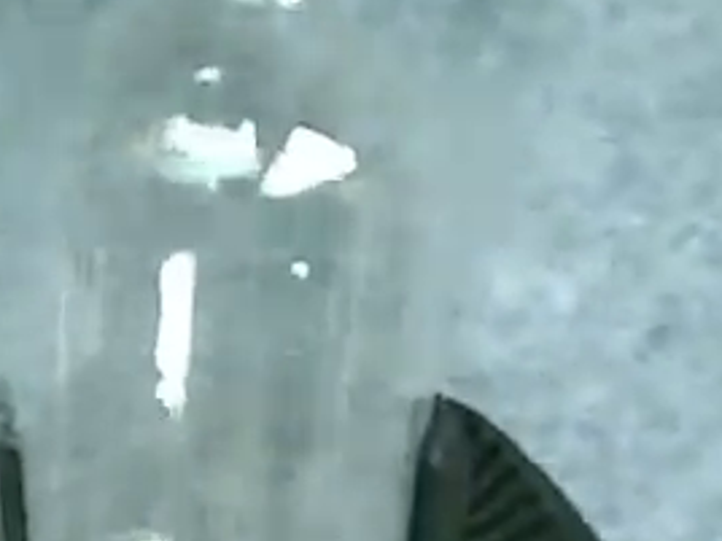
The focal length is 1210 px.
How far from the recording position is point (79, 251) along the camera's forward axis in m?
0.125

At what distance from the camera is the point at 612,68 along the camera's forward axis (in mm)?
130

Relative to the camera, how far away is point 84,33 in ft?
0.398

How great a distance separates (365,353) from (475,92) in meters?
0.030

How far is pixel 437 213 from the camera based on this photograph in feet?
0.442

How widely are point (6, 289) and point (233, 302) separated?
26 millimetres

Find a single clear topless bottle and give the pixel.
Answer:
[224,259]

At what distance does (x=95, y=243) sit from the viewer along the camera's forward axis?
12.5 centimetres

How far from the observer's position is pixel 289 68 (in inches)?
4.76

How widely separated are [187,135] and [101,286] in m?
0.019

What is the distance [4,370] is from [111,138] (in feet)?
0.102

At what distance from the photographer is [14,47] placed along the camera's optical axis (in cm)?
12.2

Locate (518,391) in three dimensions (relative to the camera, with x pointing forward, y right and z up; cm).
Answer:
(14.5, 1.8, -1.4)

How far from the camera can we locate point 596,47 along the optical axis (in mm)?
129

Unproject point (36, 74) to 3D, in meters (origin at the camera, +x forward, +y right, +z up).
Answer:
(0.123, -0.034, 0.021)
